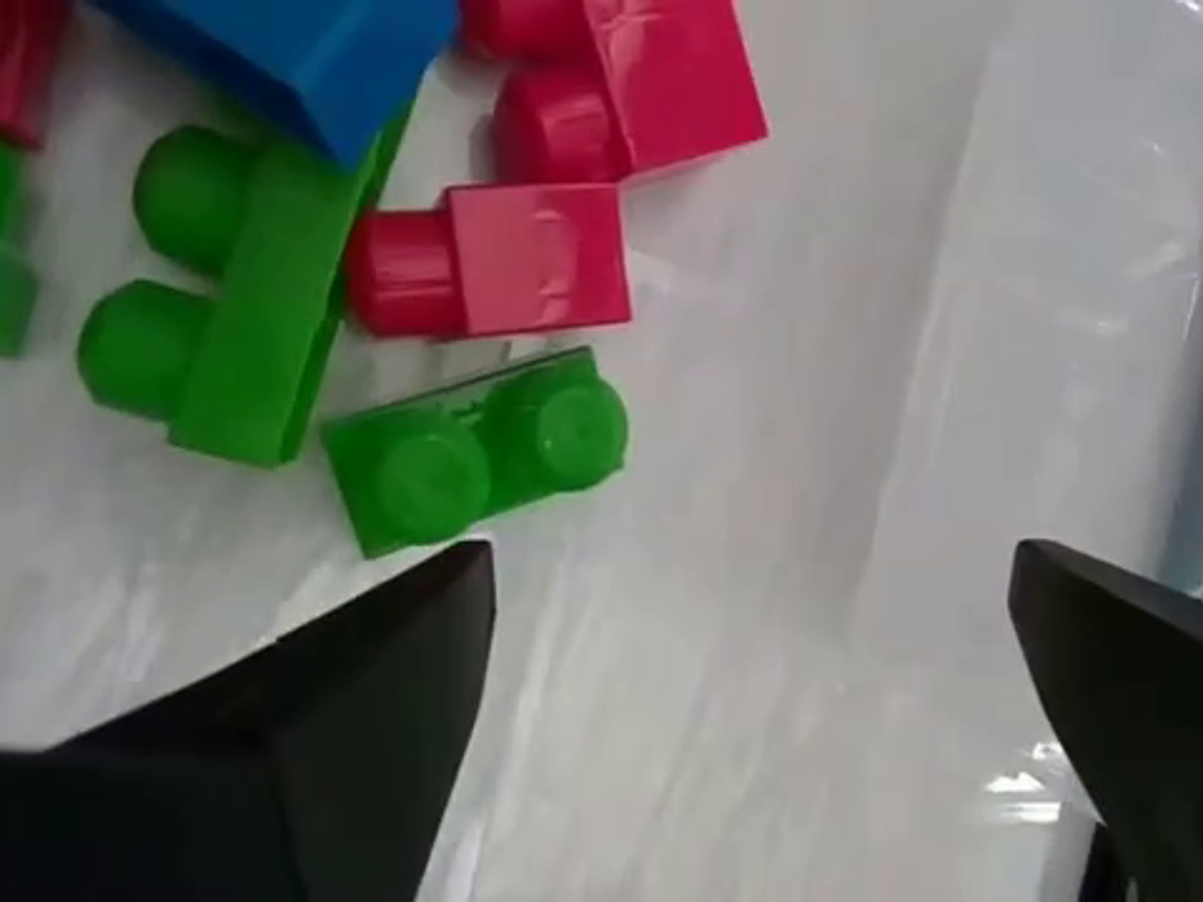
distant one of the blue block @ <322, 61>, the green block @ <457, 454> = green block
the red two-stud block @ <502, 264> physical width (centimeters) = 3.0
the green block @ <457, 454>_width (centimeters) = 3.0
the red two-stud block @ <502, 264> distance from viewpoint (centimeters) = 16.9
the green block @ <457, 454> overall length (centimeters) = 6.2
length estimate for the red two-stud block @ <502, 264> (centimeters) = 5.7
